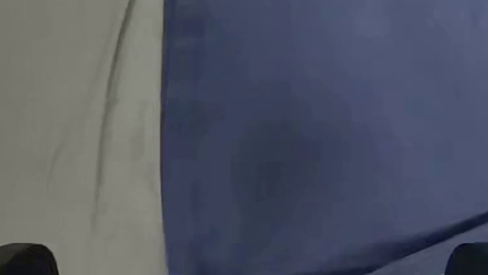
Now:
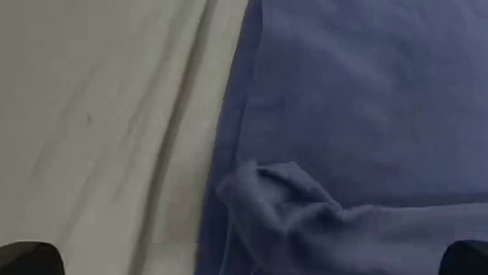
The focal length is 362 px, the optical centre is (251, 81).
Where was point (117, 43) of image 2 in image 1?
out of view
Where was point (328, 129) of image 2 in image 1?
out of view
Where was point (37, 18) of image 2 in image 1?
out of view
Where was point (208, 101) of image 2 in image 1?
out of view
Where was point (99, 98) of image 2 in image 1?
out of view
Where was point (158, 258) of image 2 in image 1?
out of view
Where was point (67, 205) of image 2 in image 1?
out of view
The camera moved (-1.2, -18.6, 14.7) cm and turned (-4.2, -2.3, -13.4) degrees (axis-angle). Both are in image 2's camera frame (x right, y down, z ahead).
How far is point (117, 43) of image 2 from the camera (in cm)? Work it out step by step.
Match in image 1: out of view, so can't triangulate
Estimated depth ≈ 15.9 cm
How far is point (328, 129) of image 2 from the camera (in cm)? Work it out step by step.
Match in image 1: out of view, so can't triangulate
Estimated depth ≈ 16.5 cm
